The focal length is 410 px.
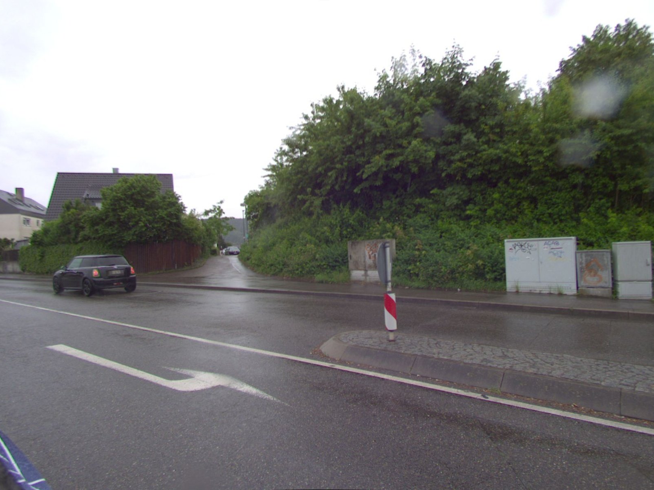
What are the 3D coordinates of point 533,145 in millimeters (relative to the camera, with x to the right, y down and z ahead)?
(7376, -3451, 14557)

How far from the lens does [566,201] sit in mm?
14136

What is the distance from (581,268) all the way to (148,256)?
67.6ft

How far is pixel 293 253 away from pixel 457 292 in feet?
26.8

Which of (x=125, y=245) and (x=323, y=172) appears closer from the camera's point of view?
(x=323, y=172)

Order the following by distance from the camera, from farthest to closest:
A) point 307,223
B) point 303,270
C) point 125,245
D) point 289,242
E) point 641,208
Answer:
point 125,245
point 289,242
point 307,223
point 303,270
point 641,208

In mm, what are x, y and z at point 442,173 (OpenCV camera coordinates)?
(4612, -2770, 16271)

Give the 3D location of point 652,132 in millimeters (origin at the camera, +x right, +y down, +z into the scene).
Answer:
(10175, -3433, 12747)

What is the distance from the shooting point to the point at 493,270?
12.7 metres

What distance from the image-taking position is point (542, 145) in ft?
46.0

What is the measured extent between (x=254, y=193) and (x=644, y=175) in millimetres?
26790

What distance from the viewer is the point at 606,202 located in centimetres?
1371

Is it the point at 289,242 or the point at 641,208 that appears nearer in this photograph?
the point at 641,208

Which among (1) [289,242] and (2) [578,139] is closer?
(2) [578,139]

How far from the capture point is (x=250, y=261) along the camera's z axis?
22.7 meters

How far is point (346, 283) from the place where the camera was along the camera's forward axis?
51.1 ft

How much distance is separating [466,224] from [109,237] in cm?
1904

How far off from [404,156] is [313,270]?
5.71m

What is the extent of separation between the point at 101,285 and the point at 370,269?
9.35 metres

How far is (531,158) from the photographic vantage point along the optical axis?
48.6ft

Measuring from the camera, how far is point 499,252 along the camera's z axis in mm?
12521

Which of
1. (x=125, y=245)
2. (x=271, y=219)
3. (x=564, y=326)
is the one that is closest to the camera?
(x=564, y=326)

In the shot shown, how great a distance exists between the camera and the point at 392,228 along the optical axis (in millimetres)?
16180
